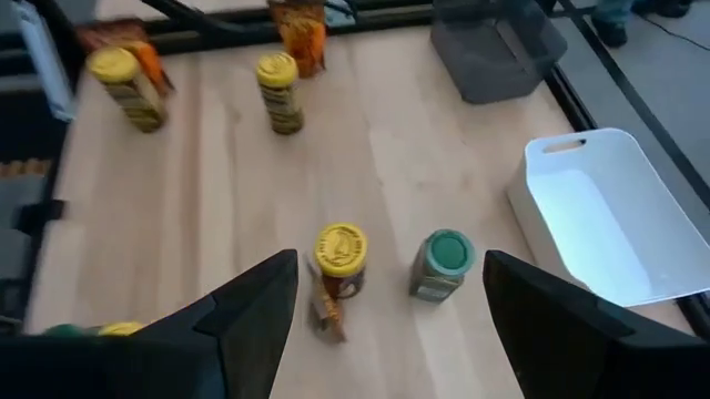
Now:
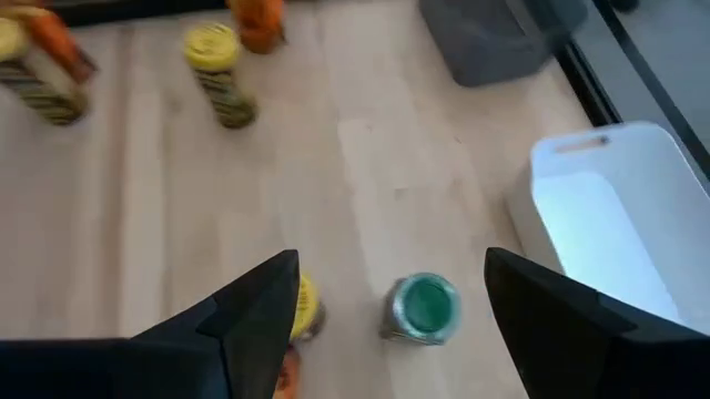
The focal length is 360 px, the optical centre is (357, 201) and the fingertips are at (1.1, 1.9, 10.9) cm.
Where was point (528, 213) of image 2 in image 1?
[524, 198]
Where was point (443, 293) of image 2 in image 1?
[461, 243]
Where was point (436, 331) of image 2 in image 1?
[457, 269]
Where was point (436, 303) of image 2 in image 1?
[456, 249]
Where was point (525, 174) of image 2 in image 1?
[521, 168]
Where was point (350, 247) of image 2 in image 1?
[381, 227]
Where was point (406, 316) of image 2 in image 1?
[434, 258]
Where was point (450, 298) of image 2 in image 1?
[467, 247]
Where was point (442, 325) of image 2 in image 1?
[461, 264]
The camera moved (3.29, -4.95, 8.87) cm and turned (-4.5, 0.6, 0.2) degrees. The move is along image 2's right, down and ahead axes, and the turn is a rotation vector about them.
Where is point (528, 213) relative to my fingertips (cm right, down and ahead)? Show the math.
Same point in image 1: (524, 198)
Lens distortion: small
Corrected for the turn = (524, 198) rotated by (4.5, -0.6, -0.2) degrees = (520, 169)
Parallax in y = 169 - 213 = -44 px
Pixels from centre = 169 - 201 = -32 px
Depth = (focal length × move down - pixels from centre × move ahead) / parallax = (360 × (-4.95) - (-32) × 8.87) / (-44) = (-1782 - (-283.84)) / (-44) = -1498.16 / (-44) = 34.0 cm
Right of the camera ≈ 16.4 cm
Down from the camera ≈ 1.2 cm
From the fingertips = (right, down, depth) - fingertips = (16.4, 1.2, 34.0) - (1.1, 1.9, 10.9) = (15.3, -0.7, 23.1) cm
Between the fingers? no
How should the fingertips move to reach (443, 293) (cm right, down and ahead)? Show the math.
Same point in image 1: (461, 243)
Lens distortion: small
Corrected for the turn = (461, 243) rotated by (4.5, -0.6, -0.2) degrees = (456, 214)
Parallax in y = 214 - 293 = -79 px
Pixels from centre = 214 - 201 = 13 px
Depth = (focal length × move down - pixels from centre × move ahead) / parallax = (360 × (-4.95) - 13 × 8.87) / (-79) = (-1782 - 115.31) / (-79) = -1897.31 / (-79) = 24.0 cm
Right of the camera = (x - centre x) × depth / focal length = (443 - 357) × 24.0 / 360 = 5.7 cm
Down from the camera = (y - centre y) × depth / focal length = (293 - 201) × 24.0 / 360 = 6.1 cm
From the fingertips = (right, down, depth) - fingertips = (5.7, 6.1, 24.0) - (1.1, 1.9, 10.9) = (4.6, 4.2, 13.1) cm
Between the fingers? no
